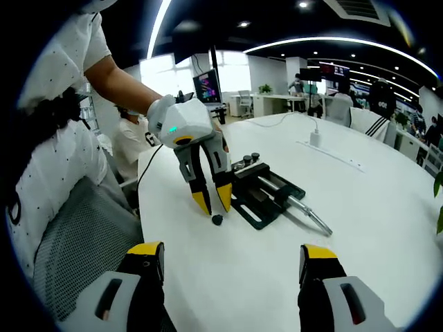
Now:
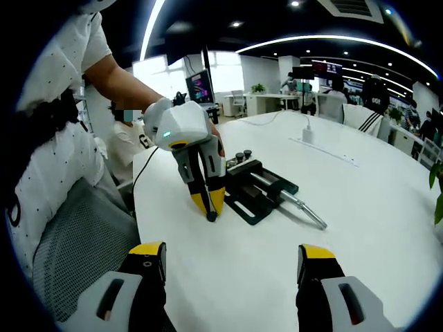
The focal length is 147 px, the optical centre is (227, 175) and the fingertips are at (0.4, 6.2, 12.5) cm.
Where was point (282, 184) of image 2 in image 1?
[289, 189]
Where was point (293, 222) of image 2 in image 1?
[299, 228]
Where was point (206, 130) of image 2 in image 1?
[211, 126]
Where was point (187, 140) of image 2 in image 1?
[192, 136]
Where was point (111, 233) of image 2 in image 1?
[114, 233]
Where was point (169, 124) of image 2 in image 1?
[174, 119]
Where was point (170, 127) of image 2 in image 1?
[176, 122]
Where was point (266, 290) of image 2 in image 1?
[268, 292]
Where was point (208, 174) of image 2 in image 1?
[215, 170]
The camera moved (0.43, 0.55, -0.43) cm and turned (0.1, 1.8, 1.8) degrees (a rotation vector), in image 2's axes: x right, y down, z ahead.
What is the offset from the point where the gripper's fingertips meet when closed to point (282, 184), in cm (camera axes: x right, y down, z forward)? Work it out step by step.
In image 1: (289, 189)
Lens distortion: small
With the camera's turn undone = (289, 189) rotated by (-0.1, -1.8, -1.8) degrees = (284, 187)
Shift in y = 187 - 184 = 3 px, too small to triangulate
Depth by eye ~ 24.5 cm
Right of the camera ~ 9.7 cm
Down from the camera ~ 1.6 cm
Offset = (right, down, depth) - fingertips = (9.7, 1.6, 24.5) - (0.4, 6.2, 12.5) = (9.3, -4.6, 12.0) cm
Is that point where the fingertips would close? no
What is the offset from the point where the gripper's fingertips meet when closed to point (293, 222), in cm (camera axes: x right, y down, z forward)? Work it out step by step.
In image 1: (299, 228)
Lens distortion: too large to triangulate
Depth by eye ~ 22.2 cm
Right of the camera ~ 11.1 cm
Down from the camera ~ 7.9 cm
Offset = (right, down, depth) - fingertips = (11.1, 7.9, 22.2) - (0.4, 6.2, 12.5) = (10.7, 1.7, 9.7) cm
Is that point where the fingertips would close? no
